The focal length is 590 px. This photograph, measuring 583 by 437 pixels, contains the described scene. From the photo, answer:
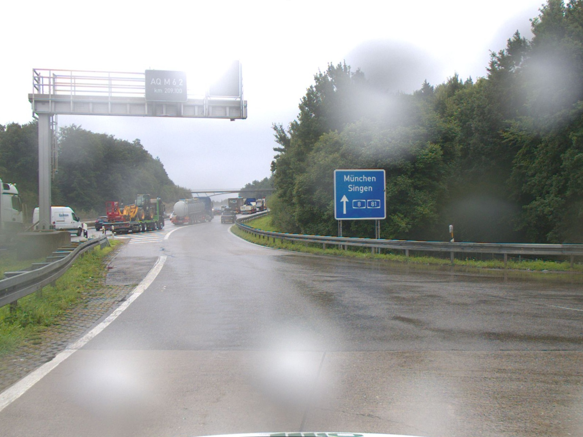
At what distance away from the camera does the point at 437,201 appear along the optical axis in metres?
32.6

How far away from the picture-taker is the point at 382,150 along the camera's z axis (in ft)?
104

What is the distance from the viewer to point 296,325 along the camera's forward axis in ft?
28.0

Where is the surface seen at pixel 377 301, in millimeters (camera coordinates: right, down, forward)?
(1574, 1450, 10775)

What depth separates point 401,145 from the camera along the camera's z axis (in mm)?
31536

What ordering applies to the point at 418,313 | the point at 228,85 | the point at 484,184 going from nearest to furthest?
the point at 418,313
the point at 228,85
the point at 484,184

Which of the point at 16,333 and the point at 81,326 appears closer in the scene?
the point at 16,333

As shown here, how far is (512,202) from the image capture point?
123 feet

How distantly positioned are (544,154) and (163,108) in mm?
20588

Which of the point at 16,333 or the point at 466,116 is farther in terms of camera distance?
the point at 466,116

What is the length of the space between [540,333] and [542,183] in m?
29.9

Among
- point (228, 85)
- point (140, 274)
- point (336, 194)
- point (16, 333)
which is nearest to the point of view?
point (16, 333)

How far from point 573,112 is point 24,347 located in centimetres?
2832

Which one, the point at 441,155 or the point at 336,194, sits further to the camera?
the point at 441,155

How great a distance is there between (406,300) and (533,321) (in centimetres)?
268

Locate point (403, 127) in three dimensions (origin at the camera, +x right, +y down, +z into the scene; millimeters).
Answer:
(6124, -4744, 32300)

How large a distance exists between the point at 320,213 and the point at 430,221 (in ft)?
20.7

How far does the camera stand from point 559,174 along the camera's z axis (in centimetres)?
3549

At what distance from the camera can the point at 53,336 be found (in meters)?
7.66

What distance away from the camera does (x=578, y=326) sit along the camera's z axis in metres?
8.45

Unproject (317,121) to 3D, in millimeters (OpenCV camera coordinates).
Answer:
(1935, -7009, 44492)

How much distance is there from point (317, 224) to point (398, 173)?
5.82 meters

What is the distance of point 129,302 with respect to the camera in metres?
10.7
